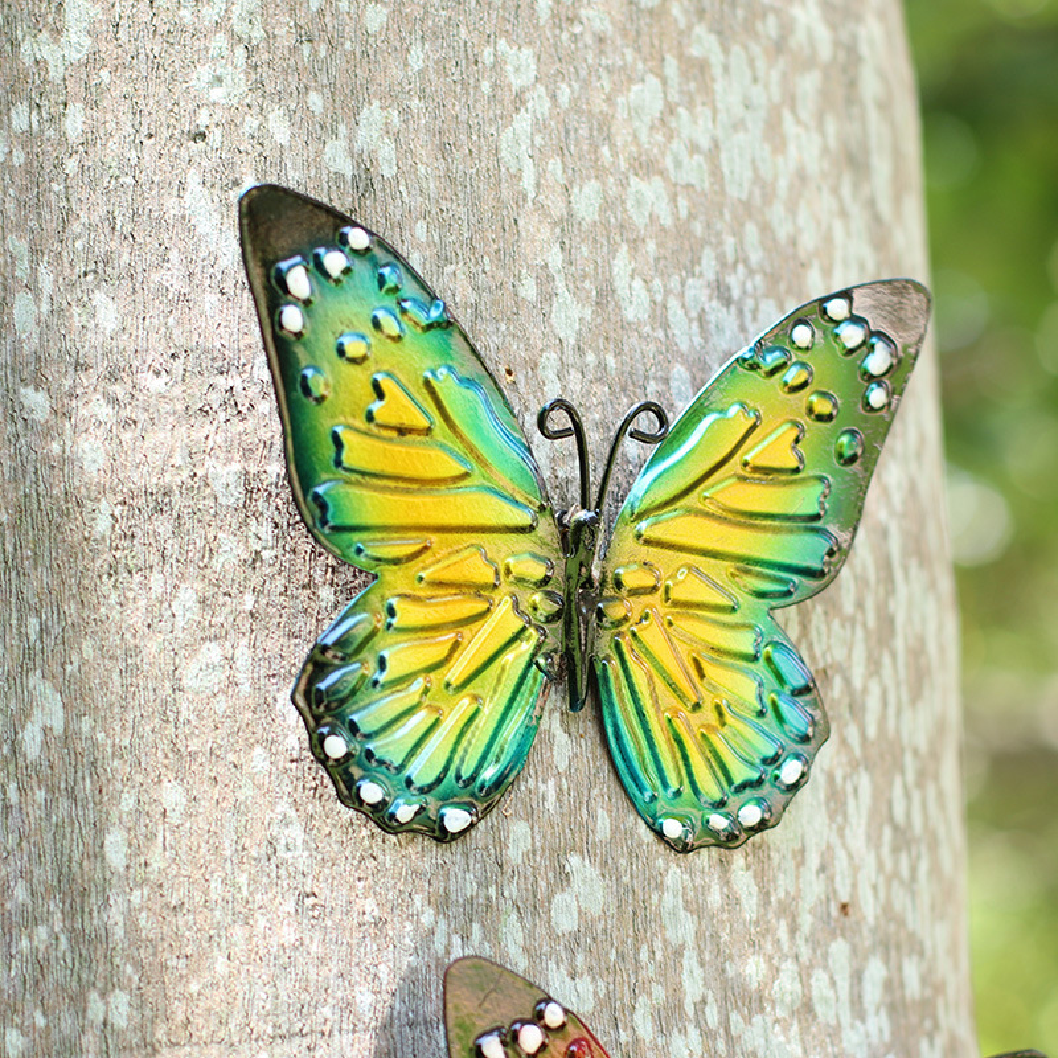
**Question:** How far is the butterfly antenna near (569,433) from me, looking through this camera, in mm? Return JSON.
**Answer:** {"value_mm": 573}

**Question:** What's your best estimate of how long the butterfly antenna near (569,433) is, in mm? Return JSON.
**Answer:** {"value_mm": 38}

